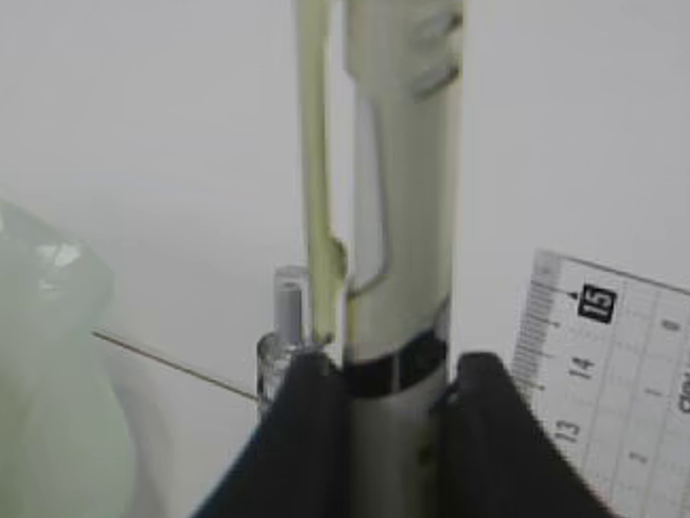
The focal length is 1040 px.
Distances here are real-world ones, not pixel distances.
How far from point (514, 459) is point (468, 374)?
1.9 centimetres

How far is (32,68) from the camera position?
47.0 cm

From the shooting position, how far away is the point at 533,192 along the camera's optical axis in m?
0.388

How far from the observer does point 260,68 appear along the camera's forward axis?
0.461 m

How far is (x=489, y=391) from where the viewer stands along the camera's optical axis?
107mm

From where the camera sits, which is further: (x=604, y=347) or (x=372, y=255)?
(x=604, y=347)

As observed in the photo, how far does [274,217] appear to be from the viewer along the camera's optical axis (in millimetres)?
385

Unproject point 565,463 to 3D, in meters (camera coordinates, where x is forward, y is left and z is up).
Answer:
(0.093, -0.020, -0.018)

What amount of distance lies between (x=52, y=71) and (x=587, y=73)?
23.7 cm

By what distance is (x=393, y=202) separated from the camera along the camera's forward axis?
0.328 ft

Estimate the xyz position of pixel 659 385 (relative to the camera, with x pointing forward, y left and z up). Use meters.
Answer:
(0.149, -0.045, -0.018)

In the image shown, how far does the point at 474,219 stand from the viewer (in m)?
0.379

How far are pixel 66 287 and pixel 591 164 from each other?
20.5 cm

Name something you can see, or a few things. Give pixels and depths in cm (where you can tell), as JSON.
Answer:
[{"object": "upright translucent pen", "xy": [402, 228], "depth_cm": 10.1}, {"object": "clear ruler", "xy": [625, 398]}]

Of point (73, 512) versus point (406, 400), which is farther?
point (73, 512)

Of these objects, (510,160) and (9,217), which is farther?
(510,160)

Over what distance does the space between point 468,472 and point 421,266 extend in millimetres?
21

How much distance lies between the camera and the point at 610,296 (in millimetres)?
152
